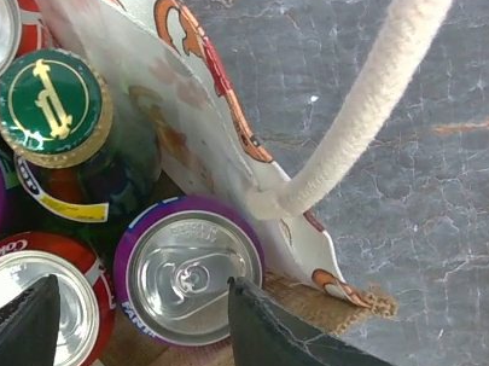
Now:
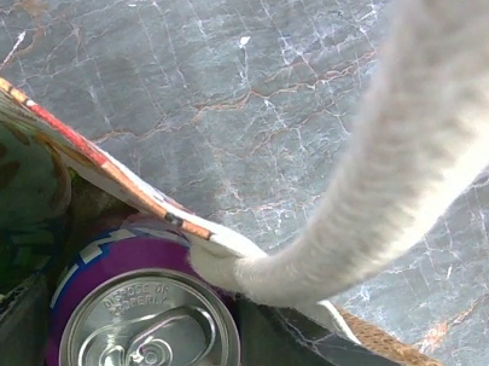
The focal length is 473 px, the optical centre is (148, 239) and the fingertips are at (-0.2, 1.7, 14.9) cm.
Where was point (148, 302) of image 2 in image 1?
[203, 238]
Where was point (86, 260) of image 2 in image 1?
[165, 201]
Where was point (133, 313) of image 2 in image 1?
[190, 242]
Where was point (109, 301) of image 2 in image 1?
[175, 229]
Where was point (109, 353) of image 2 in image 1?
[164, 266]
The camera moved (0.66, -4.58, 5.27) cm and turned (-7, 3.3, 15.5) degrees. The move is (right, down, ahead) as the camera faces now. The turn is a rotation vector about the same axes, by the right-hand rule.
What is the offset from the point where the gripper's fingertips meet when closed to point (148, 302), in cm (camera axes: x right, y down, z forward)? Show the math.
Same point in image 1: (203, 238)
Lens distortion: small
With the camera's turn undone = (203, 238) rotated by (7, -3.3, -15.5) degrees = (166, 170)
Shift in y = 170 − 302 = -132 px
Pixels from centre = 170 − 239 = -69 px
Depth = (focal length × move down − pixels from centre × move ahead) ÷ shift = (473 × (-4.58) − (-69) × 5.27) ÷ (-132) = (-2166.34 − (-363.63)) ÷ (-132) = -1802.71 ÷ (-132) = 13.7 cm
Right of the camera = (x − centre x) × depth ÷ focal length = (148 − 148) × 13.7 ÷ 473 = 0.0 cm
Down from the camera = (y − centre y) × depth ÷ focal length = (302 − 239) × 13.7 ÷ 473 = 1.8 cm
From the fingertips = (right, down, depth) − fingertips = (0.0, 1.8, 13.7) − (-0.2, 1.7, 14.9) = (0.2, 0.1, -1.2) cm
If I closed now, would that point be between the fingertips? yes
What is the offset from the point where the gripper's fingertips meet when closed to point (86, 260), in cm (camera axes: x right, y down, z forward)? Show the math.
Same point in image 1: (165, 201)
Lens distortion: small
With the camera's turn undone = (165, 201) rotated by (7, -3.3, -15.5) degrees = (119, 143)
Shift in y = 143 − 260 = -117 px
Pixels from centre = 143 − 239 = -96 px
Depth = (focal length × move down − pixels from centre × move ahead) ÷ shift = (473 × (-4.58) − (-96) × 5.27) ÷ (-117) = (-2166.34 − (-505.92)) ÷ (-117) = -1660.42 ÷ (-117) = 14.2 cm
Right of the camera = (x − centre x) × depth ÷ focal length = (86 − 148) × 14.2 ÷ 473 = -1.9 cm
Down from the camera = (y − centre y) × depth ÷ focal length = (260 − 239) × 14.2 ÷ 473 = 0.6 cm
From the fingertips = (right, down, depth) − fingertips = (-1.9, 0.6, 14.2) − (-0.2, 1.7, 14.9) = (-1.7, -1.1, -0.7) cm
If I closed now, would that point be between the fingertips? maybe
